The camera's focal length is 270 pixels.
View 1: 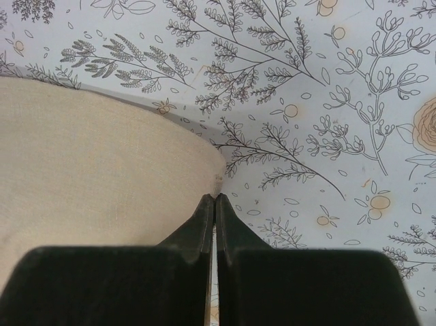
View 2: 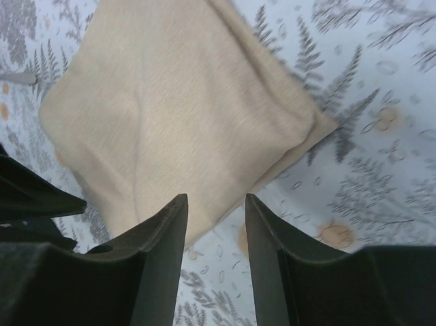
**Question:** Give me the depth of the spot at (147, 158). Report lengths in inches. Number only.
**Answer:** 10.0

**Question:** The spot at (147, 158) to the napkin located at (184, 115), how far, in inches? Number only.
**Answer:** 2.3

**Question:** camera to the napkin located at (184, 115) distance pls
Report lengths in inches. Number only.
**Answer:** 9.2

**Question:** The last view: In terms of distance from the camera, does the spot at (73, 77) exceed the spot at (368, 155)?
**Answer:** yep

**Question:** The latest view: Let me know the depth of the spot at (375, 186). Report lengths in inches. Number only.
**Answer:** 6.4

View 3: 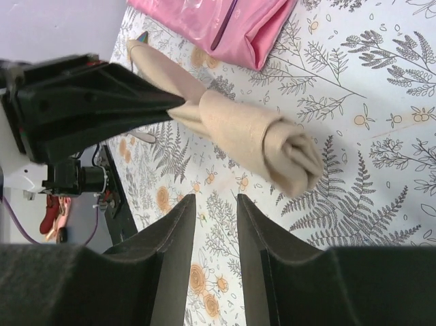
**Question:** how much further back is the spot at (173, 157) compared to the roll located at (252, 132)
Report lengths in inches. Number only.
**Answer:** 10.4

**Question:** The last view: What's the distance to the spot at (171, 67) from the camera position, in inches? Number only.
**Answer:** 10.4

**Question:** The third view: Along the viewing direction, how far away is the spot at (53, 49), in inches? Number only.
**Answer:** 26.6

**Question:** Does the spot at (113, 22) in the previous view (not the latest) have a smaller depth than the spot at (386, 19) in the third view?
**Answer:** nope

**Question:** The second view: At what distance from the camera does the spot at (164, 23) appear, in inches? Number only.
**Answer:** 9.1

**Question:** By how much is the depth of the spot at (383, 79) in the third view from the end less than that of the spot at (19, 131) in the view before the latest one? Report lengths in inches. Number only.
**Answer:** 9.5

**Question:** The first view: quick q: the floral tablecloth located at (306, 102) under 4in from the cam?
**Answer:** nope

